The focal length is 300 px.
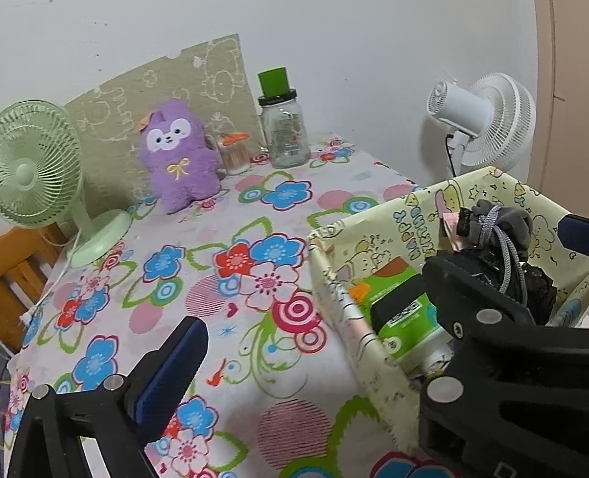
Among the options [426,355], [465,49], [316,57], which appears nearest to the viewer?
[426,355]

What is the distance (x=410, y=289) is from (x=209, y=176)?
0.444 metres

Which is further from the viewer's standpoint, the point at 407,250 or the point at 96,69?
the point at 96,69

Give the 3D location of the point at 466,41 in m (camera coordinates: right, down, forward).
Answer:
(0.490, -0.591, 0.641)

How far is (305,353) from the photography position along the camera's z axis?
250 mm

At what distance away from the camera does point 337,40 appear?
1.899 feet

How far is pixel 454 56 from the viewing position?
663 mm

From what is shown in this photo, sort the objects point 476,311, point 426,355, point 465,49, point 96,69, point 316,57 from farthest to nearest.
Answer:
point 465,49
point 316,57
point 96,69
point 426,355
point 476,311

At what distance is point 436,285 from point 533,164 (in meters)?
1.287

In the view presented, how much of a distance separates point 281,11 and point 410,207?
558 mm

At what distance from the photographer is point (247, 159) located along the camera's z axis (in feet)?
1.980

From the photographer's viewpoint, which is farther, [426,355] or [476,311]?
[426,355]

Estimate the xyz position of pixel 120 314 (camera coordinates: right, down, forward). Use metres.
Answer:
(-0.233, 0.099, 0.344)

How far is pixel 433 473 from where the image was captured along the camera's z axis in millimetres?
141

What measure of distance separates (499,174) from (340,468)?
0.280m

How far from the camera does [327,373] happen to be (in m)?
0.229

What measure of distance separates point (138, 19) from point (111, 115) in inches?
8.30

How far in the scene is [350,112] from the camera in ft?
2.254

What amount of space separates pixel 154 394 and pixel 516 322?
0.101 m

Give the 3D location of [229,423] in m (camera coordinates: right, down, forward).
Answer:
(-0.057, 0.150, 0.210)

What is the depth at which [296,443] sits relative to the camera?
0.186 meters

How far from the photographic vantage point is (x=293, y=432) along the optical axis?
19.4cm
